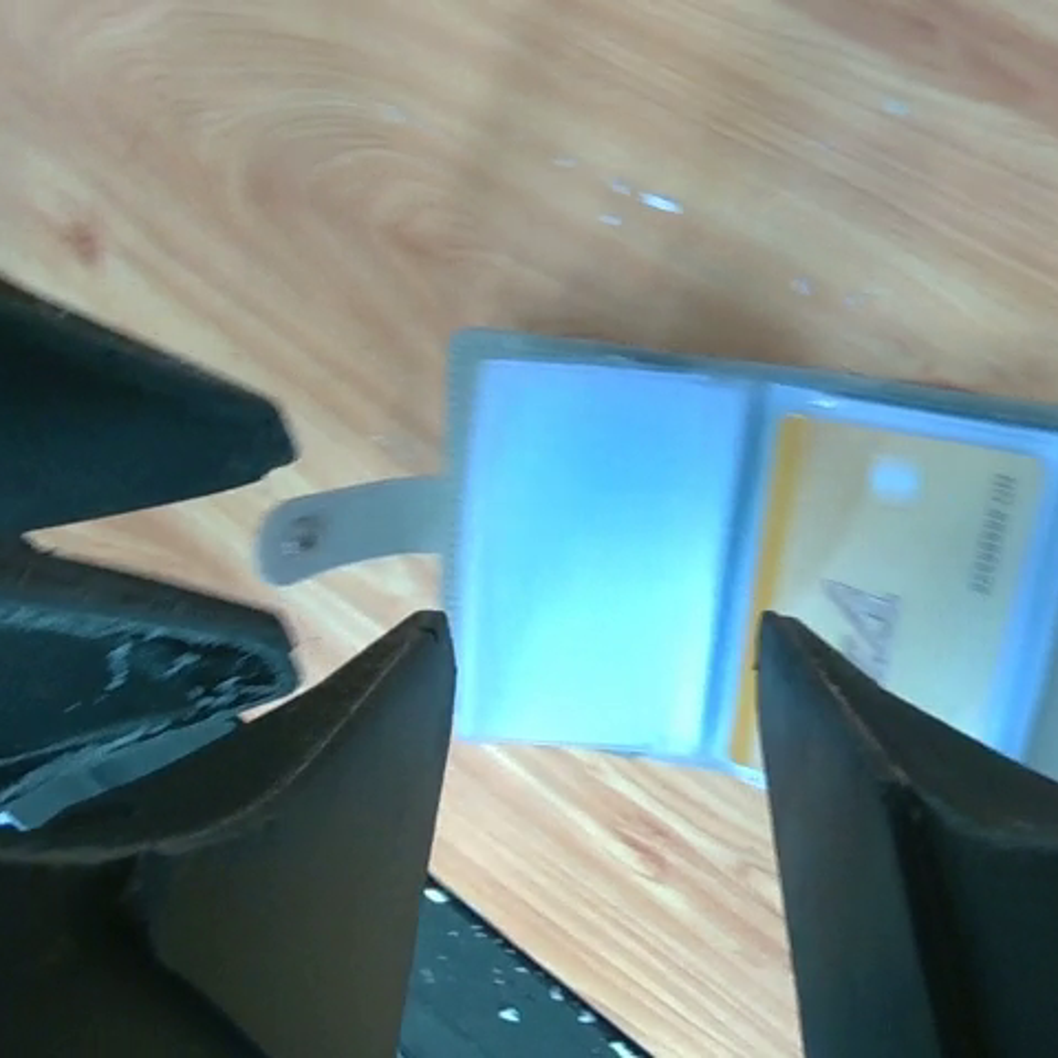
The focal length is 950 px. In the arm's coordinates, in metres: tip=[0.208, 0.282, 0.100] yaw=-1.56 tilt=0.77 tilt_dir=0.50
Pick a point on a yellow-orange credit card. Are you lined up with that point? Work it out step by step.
Yellow-orange credit card: at (895, 538)
Spot straight below the gripper: (717, 537)
Gap right in the image ≈ 0.039 m
Gap up in the image ≈ 0.004 m
Image right, in the arm's axes = (cos(yaw), sin(yaw)) = (cos(-1.56), sin(-1.56)) = (0.011, -1.000)
Image up, in the arm's axes = (-sin(yaw), cos(yaw)) = (1.000, 0.011)
Move = gap right × image right + gap up × image up = 0.039 × (0.011, -1.000) + 0.004 × (1.000, 0.011) = (0.004, -0.039) m
Target = tip + move = (0.208, 0.282) + (0.004, -0.039) = (0.212, 0.243) m
Distance to move = √(0.004² + (-0.039)²) = 0.039 m
Lined up (within 0.02 m)? 0.039 ≥ 0.02, so no
